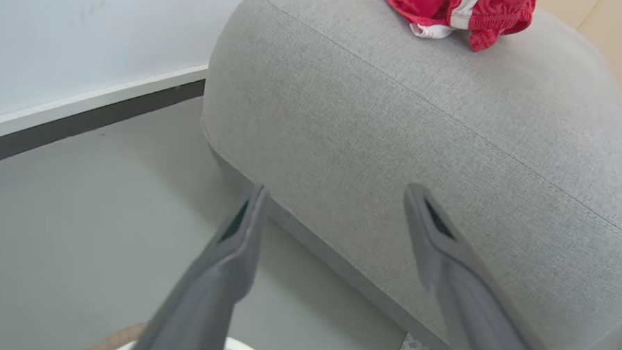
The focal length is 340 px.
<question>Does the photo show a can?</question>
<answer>no</answer>
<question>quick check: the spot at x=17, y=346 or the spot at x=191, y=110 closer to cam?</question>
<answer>the spot at x=17, y=346</answer>
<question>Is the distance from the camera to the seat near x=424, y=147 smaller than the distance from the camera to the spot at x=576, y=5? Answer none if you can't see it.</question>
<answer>yes</answer>
